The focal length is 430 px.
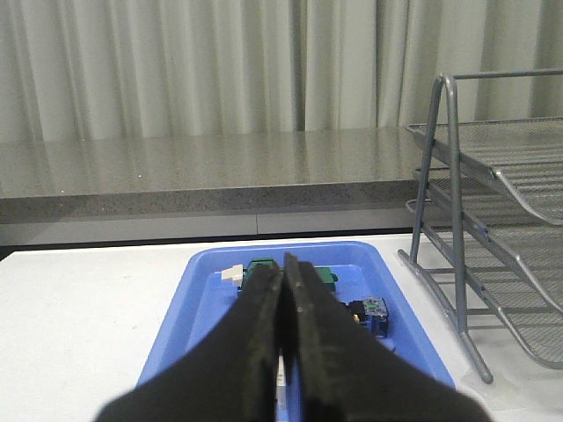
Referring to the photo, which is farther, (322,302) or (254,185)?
(254,185)

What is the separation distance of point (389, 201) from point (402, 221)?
47 mm

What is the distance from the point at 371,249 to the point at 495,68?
928 millimetres

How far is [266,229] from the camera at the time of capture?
29.22 inches

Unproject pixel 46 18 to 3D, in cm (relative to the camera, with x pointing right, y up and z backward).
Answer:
(-63.4, 46.6, -116.9)

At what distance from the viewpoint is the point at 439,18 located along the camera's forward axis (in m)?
1.22

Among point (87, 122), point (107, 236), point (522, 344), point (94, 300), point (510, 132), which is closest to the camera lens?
point (522, 344)

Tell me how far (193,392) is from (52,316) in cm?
56.4

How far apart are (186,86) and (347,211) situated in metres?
0.69

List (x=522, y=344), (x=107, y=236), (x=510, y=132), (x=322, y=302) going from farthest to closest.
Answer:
(x=107, y=236), (x=510, y=132), (x=522, y=344), (x=322, y=302)

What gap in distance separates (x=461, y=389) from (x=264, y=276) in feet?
1.18

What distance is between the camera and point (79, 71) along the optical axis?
1.20 meters

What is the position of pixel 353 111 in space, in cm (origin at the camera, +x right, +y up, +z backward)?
(20.6, 23.2, -125.0)

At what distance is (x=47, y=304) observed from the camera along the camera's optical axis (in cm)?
56.6

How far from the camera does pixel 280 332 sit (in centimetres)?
10.3

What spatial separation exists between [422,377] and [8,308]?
63.3 cm

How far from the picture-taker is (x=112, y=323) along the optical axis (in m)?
0.52

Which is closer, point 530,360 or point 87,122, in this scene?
point 530,360

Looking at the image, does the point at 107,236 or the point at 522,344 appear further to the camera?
the point at 107,236

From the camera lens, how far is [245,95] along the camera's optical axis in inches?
47.63

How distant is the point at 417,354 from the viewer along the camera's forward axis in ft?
1.32

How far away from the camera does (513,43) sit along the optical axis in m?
1.22

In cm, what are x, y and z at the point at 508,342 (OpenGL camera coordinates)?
(23.2, -15.5, -44.6)
